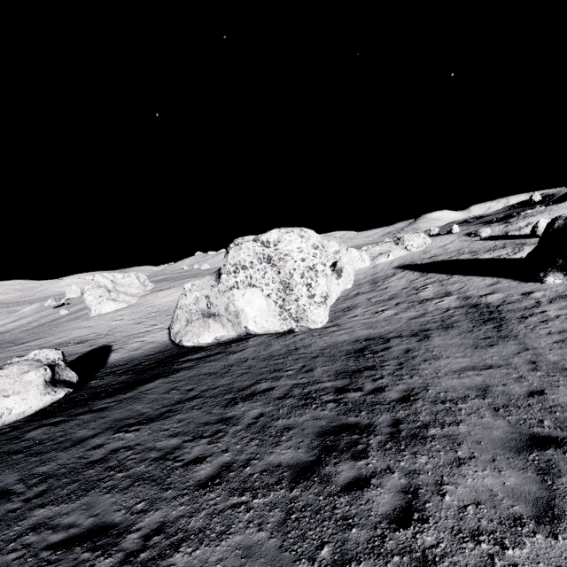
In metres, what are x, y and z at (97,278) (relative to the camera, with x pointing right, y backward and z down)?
(-38.71, -58.84, -1.01)

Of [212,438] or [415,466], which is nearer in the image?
[415,466]

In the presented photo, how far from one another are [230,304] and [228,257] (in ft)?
10.8

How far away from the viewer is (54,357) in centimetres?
1647

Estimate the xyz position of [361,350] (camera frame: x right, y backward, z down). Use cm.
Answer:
(373, -1363, 322)

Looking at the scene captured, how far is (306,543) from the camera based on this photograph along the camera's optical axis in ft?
15.0

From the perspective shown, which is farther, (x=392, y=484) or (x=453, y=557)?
(x=392, y=484)

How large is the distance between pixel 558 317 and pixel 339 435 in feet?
42.3

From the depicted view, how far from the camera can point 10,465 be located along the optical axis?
8.84 metres

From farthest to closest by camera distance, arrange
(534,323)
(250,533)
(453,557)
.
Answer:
(534,323)
(250,533)
(453,557)

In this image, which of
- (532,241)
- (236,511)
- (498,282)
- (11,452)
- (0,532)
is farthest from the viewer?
(532,241)

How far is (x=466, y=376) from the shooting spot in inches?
365

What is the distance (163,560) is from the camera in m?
4.71

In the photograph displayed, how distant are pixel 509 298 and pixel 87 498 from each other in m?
21.4

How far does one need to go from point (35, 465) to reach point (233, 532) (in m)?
7.54

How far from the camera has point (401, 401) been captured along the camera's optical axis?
8.42 m

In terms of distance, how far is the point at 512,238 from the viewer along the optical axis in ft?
108

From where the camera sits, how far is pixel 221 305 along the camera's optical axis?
66.4 ft

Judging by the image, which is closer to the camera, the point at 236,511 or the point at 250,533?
the point at 250,533

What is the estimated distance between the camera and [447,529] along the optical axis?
4414mm

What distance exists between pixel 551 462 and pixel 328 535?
14.7 ft

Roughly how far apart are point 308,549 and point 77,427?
1066 cm

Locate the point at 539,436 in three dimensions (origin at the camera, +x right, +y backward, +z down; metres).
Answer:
(5.49, -6.09, 3.28)
